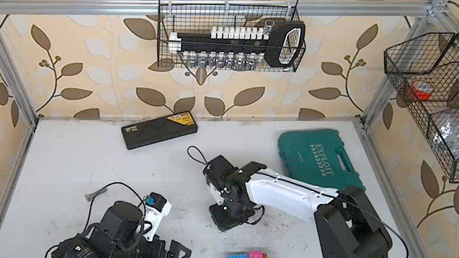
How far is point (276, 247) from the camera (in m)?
0.935
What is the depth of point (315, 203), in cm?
56.7
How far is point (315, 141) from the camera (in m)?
1.107
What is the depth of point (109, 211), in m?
0.603
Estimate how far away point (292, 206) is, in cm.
61.3
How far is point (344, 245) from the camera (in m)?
0.525
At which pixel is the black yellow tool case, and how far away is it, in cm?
(144, 133), 116.7 cm
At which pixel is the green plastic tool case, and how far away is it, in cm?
(320, 156), 105.8 cm
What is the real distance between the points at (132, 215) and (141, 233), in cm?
12.5
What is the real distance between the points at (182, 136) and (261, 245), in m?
0.439
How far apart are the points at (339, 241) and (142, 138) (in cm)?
75.4
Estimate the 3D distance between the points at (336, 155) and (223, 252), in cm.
46.9
